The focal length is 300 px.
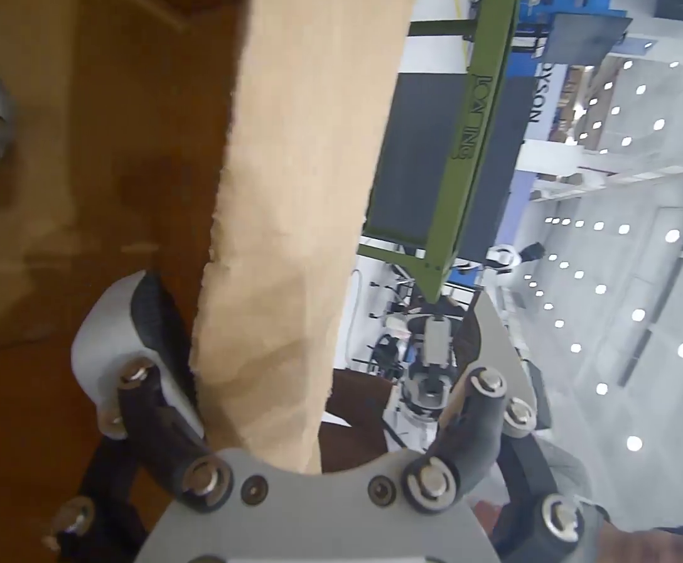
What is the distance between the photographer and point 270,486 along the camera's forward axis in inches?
2.29

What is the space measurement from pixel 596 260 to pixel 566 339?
5.058ft

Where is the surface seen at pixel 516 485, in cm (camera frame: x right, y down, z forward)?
(4.4, 5.1, 7.5)

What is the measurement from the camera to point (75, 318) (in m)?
0.180

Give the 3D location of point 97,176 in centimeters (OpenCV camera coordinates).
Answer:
(-15.3, -6.6, 17.2)

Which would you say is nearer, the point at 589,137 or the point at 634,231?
the point at 634,231

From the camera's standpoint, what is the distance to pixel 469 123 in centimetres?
61.8

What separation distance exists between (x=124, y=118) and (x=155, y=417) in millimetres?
199

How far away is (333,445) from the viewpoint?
33.53 inches

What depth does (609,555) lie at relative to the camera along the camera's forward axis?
0.623 meters

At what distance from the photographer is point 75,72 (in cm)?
14.6

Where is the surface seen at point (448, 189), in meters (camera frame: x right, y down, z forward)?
(0.232, -0.199, 0.661)

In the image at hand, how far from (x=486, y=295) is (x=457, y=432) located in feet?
0.200

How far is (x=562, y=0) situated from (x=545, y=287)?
4910 mm

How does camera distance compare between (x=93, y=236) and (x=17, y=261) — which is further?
(x=93, y=236)

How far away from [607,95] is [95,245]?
8.057 m

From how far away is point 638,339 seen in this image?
4325 millimetres

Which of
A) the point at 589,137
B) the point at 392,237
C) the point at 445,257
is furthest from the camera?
the point at 589,137

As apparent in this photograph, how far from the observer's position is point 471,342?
10.6 cm

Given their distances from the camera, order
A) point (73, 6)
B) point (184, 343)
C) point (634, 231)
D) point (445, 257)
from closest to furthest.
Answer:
1. point (184, 343)
2. point (73, 6)
3. point (445, 257)
4. point (634, 231)

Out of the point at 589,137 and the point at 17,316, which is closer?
the point at 17,316

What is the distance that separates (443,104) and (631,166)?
18.926 ft

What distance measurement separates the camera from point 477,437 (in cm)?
7.2
